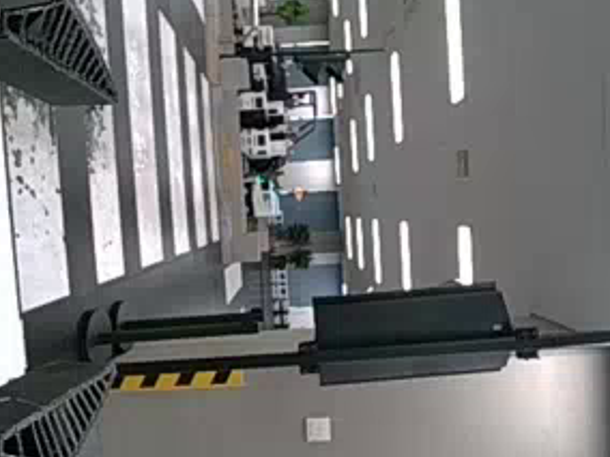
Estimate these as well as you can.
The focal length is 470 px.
depth to the spot at (x=400, y=447): 2.41 meters
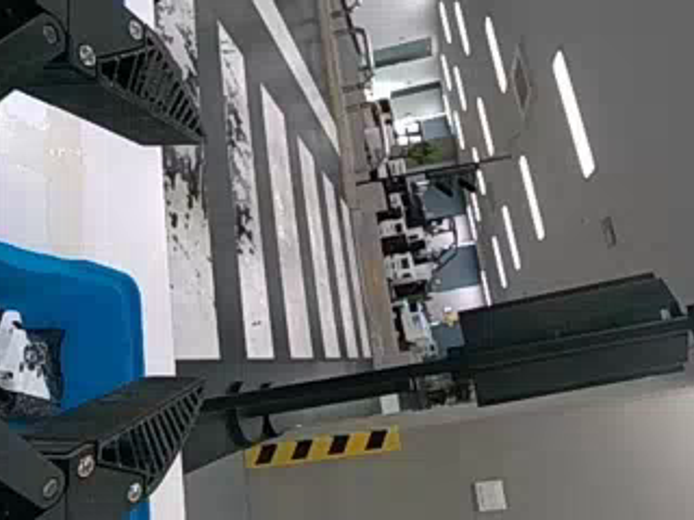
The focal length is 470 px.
depth to the spot at (x=302, y=157): 4.78 meters
